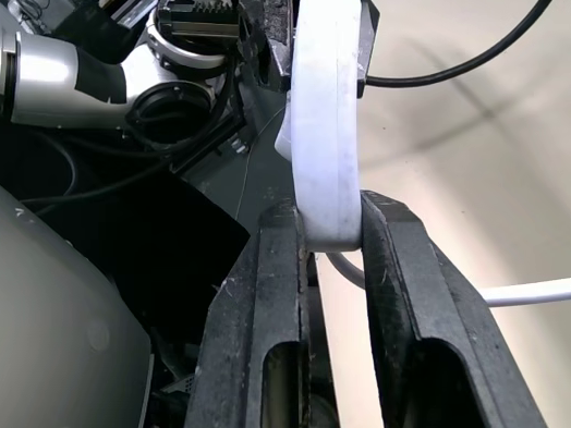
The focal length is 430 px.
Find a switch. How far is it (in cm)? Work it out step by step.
Pixel: (326, 115)
Edge pixels: (290, 121), (356, 121)
Apparent size = 356 - 290 = 66 px
Actual size ≈ 1.4 cm
Depth = focal length × actual size / apparent size = 430 × 1.4 / 66 = 9.1 cm
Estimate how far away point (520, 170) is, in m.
0.237
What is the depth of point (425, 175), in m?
0.274
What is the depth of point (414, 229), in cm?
7.7
